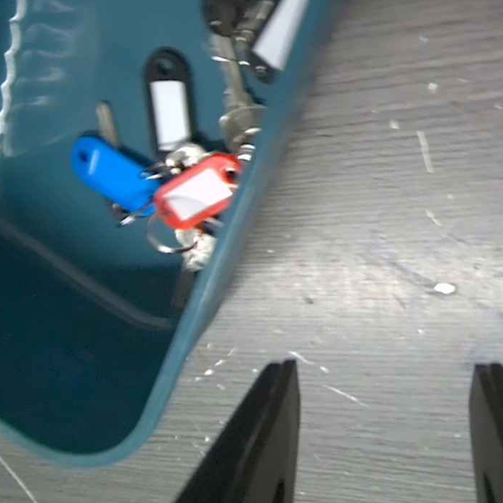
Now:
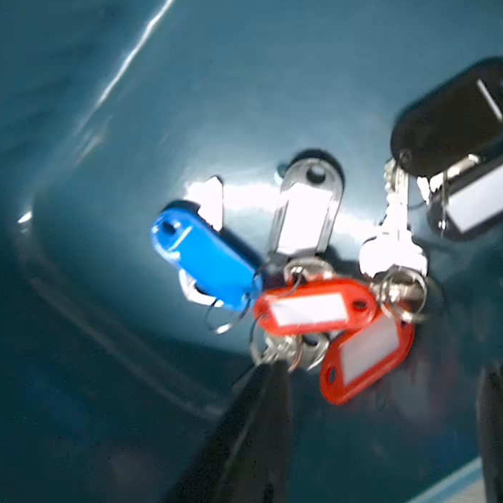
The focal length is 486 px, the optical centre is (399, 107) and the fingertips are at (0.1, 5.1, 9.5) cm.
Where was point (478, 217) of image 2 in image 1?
[283, 49]
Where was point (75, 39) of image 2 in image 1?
out of view
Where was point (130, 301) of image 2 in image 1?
[78, 243]
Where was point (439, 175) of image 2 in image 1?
[250, 29]
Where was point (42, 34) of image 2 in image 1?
out of view
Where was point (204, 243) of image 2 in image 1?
[110, 161]
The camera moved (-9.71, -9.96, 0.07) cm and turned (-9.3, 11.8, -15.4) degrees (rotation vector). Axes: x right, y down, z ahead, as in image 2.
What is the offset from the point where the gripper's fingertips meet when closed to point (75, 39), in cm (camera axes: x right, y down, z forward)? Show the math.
Same point in image 1: out of view, so can't triangulate
Depth ≈ 14.8 cm
Right of the camera = (x - centre x) × depth / focal length = (75 - 399) × 14.8 / 486 = -9.9 cm
Down from the camera = (y - centre y) × depth / focal length = (39 - 107) × 14.8 / 486 = -2.1 cm
From the fingertips = (right, down, depth) - fingertips = (-9.9, -2.1, 14.8) - (0.1, 5.1, 9.5) = (-10.0, -7.2, 5.3) cm
Would the fingertips close on that exact spot? no
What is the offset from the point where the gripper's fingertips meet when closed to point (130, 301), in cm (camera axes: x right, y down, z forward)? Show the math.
Same point in image 1: (78, 243)
Lens distortion: small
Without the rotation = (78, 243) rotated by (9.3, -11.8, 15.4) degrees = (-101, 60)
Disparity in y = 60 - 301 = -241 px
Pixels from centre = 60 - 107 = -47 px
Depth = (focal length × move down - pixels from centre × move ahead) / disparity = (486 × (-9.96) - (-47) × 0.07) / (-241) = (-4840.56 - (-3.29)) / (-241) = -4837.27 / (-241) = 20.1 cm
Right of the camera ≈ -11.1 cm
Down from the camera ≈ 7.5 cm
From the fingertips = (right, down, depth) - fingertips = (-11.1, 7.5, 20.1) - (0.1, 5.1, 9.5) = (-11.2, 2.4, 10.6) cm
Would the fingertips close on that exact spot? no
